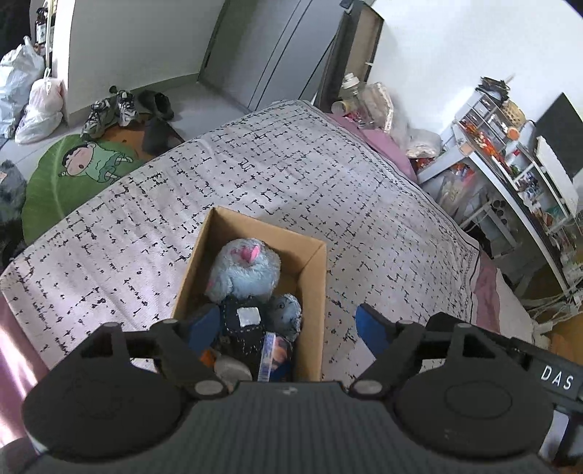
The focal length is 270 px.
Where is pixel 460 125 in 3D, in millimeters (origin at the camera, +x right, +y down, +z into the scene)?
(649, -445, 800)

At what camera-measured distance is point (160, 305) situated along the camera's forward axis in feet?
1.021

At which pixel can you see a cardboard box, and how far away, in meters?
[312, 277], 0.346 meters

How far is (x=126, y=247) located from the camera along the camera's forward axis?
0.323m

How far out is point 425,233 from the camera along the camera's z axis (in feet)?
2.106

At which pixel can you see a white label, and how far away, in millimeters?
(242,325), 279 millimeters

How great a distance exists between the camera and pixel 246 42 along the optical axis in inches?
47.21

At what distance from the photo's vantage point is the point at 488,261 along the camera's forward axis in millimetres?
721

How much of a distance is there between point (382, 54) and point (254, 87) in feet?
2.438

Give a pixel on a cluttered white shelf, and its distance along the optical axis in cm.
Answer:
(510, 160), 82.3 cm

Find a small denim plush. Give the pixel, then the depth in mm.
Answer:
(286,317), 333 mm

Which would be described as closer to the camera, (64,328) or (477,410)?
(477,410)

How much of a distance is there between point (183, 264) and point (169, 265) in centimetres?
2.0

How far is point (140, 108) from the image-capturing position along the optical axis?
109.3 centimetres

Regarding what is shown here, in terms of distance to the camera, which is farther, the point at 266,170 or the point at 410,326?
the point at 266,170

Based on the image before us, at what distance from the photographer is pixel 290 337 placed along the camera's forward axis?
12.52 inches

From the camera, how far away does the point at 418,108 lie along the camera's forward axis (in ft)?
3.332

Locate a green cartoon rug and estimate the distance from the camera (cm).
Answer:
(80, 171), 80.2 cm

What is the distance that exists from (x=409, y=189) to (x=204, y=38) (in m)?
1.443

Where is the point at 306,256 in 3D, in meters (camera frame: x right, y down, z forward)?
(0.024, 0.018, 0.366)

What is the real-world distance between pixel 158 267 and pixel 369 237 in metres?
0.388

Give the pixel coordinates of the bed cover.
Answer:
(277, 175)

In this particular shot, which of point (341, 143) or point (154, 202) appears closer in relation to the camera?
point (154, 202)
